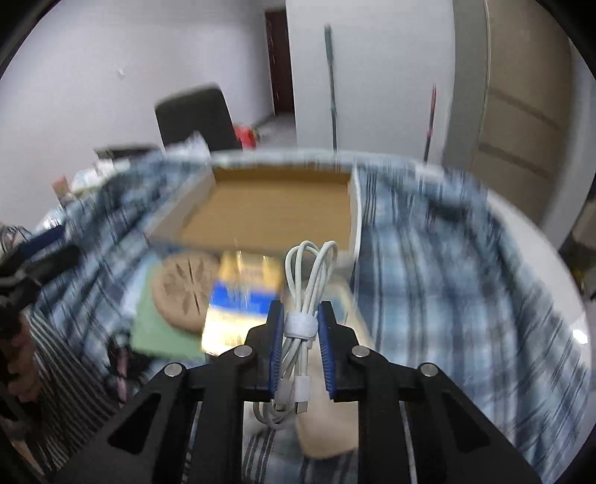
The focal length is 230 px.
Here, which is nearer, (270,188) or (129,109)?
(270,188)

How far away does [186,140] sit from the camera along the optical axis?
930 millimetres

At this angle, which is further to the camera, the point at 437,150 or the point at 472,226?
the point at 437,150

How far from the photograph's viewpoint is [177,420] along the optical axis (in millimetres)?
46

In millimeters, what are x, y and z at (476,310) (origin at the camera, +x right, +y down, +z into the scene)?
(182, 63, 174)

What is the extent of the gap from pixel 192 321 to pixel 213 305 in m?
0.025

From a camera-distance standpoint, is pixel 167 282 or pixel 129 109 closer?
pixel 167 282

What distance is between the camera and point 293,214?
0.294 meters

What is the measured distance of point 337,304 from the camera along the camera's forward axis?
0.201m

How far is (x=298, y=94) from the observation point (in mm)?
1148

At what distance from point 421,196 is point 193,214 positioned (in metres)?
0.328

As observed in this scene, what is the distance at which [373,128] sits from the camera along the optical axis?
116.3 centimetres

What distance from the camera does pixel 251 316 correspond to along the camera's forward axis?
0.546ft

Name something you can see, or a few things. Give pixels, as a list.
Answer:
- bundled white cable (306, 290)

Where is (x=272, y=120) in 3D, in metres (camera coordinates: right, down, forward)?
(-0.428, -2.240, 3.530)

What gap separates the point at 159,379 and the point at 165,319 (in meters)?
0.130

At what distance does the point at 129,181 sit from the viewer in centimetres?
32.6

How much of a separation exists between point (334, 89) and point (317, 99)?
0.393 ft
